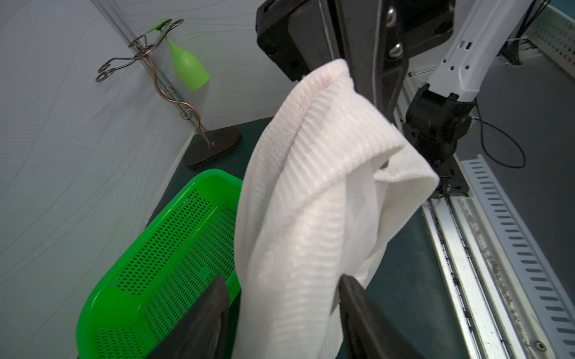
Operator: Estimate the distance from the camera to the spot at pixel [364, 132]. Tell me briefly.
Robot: Close to 6.5 cm.
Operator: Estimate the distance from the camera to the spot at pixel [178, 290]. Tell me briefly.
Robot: That's 43.5 cm.
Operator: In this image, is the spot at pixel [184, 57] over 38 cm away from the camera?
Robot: yes
